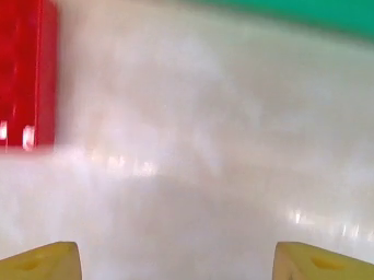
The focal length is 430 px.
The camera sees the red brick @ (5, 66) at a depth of 16.2 centimetres.
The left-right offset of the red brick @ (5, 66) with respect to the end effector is 6.4 centimetres to the left.
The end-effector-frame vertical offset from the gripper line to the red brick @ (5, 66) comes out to 1.4 centimetres up.
